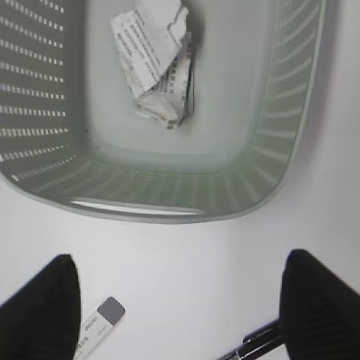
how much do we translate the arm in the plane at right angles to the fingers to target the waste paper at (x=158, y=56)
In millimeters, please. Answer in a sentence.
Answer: Pointing the fingers straight at the waste paper at (x=158, y=56) calls for a shift of 11 millimetres left and 35 millimetres up.
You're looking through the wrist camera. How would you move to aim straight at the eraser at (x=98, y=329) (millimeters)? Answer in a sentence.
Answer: Aligning the claw with the eraser at (x=98, y=329) in the gripper's own frame takes 54 millimetres left and 136 millimetres down.
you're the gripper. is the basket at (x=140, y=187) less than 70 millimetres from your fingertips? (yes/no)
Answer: No
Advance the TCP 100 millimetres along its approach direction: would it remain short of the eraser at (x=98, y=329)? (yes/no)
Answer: Yes
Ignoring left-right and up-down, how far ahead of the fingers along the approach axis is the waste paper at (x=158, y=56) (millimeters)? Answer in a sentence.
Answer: In the pointing direction, the distance still to close between the jaws and the waste paper at (x=158, y=56) is 197 millimetres.
